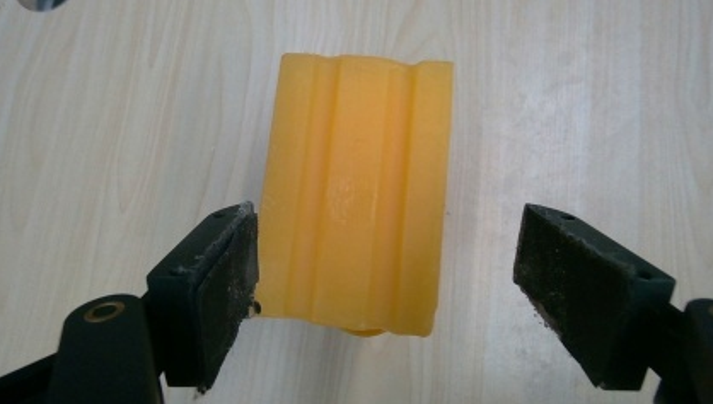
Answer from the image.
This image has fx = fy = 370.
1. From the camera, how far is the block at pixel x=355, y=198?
13.8 cm.
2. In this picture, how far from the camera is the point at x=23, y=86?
25.6 cm.
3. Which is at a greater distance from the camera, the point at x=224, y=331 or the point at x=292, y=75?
The point at x=292, y=75.
